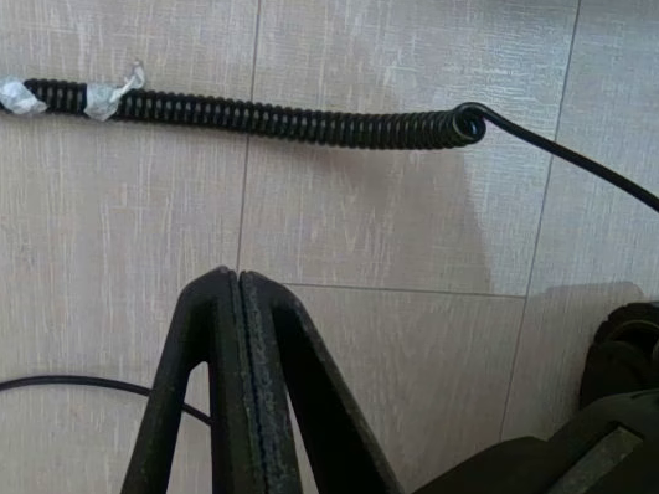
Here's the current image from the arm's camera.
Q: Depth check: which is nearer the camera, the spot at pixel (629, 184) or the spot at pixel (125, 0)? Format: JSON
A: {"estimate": "spot at pixel (125, 0)"}
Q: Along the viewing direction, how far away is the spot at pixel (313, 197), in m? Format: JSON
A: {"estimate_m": 0.541}
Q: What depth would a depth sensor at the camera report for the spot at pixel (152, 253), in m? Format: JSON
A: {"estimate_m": 0.524}
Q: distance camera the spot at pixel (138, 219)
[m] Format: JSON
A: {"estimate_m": 0.519}
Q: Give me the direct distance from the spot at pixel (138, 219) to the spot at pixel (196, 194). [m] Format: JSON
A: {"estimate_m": 0.042}
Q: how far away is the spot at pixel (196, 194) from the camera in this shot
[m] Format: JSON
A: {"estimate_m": 0.524}
